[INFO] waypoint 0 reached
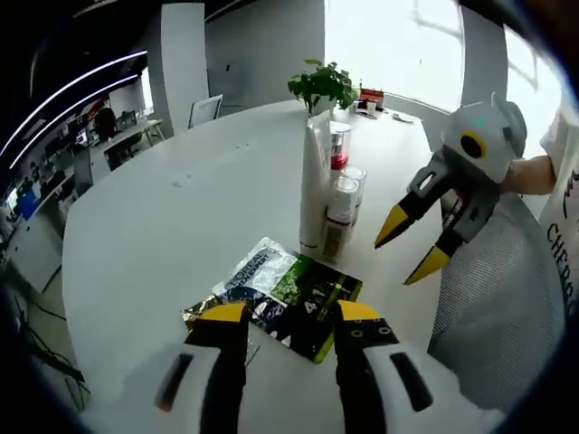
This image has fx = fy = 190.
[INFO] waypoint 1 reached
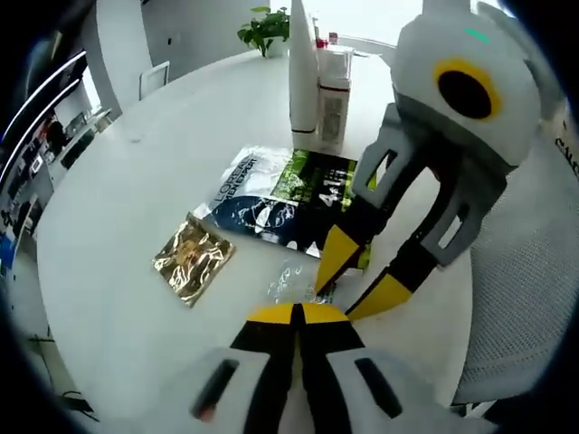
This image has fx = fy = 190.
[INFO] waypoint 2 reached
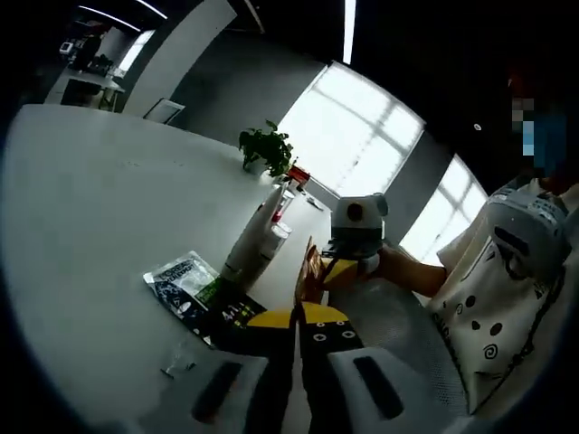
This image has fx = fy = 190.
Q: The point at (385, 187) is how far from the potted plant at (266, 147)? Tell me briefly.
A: Approximately 2.044 m.
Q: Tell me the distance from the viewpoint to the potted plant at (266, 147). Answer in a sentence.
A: I'd say 1.058 m.
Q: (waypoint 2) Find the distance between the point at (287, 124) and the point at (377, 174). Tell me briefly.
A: Estimated: 1.492 m.
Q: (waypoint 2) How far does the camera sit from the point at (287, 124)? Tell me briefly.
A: About 2.552 m from the camera.
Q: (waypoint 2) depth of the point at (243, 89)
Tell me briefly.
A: Close to 2.424 m.
